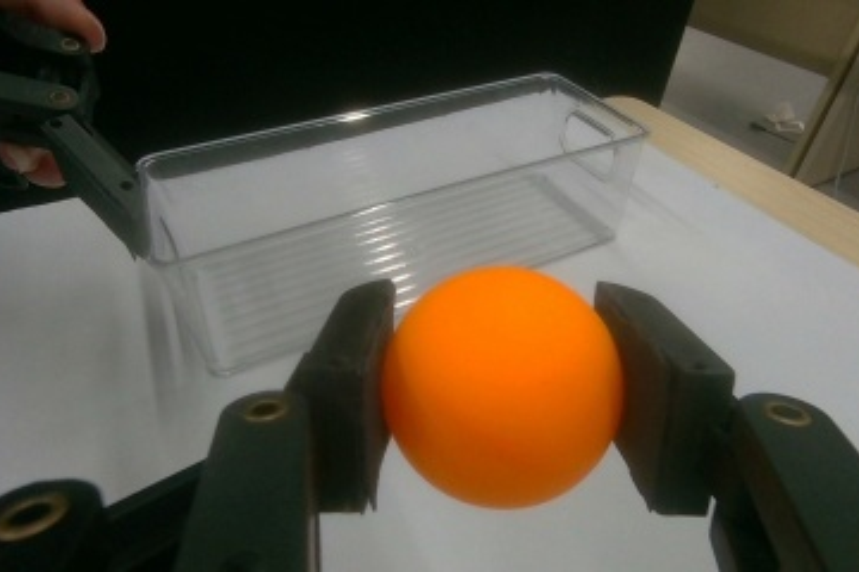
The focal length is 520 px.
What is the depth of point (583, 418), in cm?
7.2
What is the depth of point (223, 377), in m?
0.253
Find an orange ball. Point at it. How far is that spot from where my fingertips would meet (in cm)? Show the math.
Where the fingertips would meet: at (486, 316), depth ≈ 11.2 cm
Orange ball: at (499, 365), depth ≈ 7.1 cm
Ahead = object depth - fingertip depth = 7.1 - 11.2 = -4.1 cm
Right of the fingertips ≈ -0.1 cm
Down from the fingertips ≈ 0.4 cm
Total distance = √(ahead² + right² + down²) = √((-4.1)² + (-0.1)² + 0.4²) = 4.1 cm
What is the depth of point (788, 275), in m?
0.307
